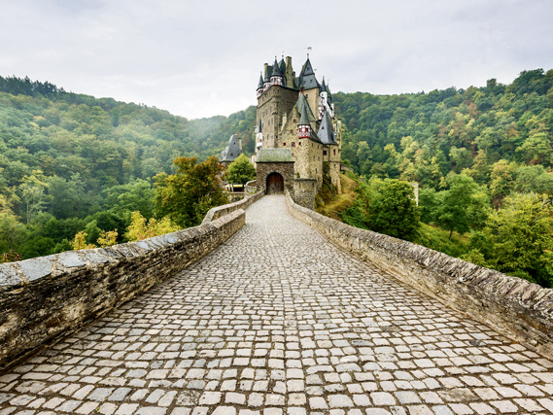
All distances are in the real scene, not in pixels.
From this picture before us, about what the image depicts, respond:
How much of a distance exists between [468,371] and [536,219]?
2338 centimetres

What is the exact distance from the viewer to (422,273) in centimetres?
461

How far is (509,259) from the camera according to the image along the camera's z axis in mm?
18323

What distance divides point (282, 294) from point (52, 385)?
299 cm

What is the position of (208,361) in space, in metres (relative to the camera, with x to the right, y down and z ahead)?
(-0.69, 1.57, 2.64)

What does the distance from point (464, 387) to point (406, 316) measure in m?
1.40

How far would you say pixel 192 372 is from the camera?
2.46 m

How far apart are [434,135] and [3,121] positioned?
12323cm

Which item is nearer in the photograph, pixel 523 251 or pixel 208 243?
pixel 208 243

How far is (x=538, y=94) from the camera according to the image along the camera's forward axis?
74168 millimetres

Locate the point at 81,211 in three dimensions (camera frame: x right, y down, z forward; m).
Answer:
(-38.78, 0.76, 52.12)

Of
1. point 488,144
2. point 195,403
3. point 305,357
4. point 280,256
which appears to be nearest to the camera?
point 195,403

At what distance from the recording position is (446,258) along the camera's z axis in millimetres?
4344

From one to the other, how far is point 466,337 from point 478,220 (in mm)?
40554

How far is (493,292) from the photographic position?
3.24 m

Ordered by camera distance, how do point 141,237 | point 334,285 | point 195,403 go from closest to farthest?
point 195,403 → point 334,285 → point 141,237

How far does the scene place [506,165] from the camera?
5052 centimetres

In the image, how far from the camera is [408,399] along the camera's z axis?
209 cm

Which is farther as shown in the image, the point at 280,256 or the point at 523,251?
the point at 523,251

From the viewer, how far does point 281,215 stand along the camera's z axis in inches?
643

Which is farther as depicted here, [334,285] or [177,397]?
[334,285]

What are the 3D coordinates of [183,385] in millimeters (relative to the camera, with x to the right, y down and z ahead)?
(-822, 1574, 2292)

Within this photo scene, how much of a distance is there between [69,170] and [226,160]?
41.1m
